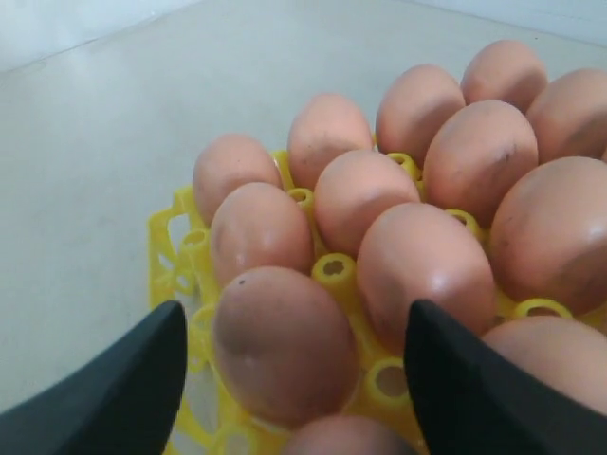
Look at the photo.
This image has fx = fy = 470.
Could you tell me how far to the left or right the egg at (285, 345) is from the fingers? Probably 0.4 centimeters to the left.
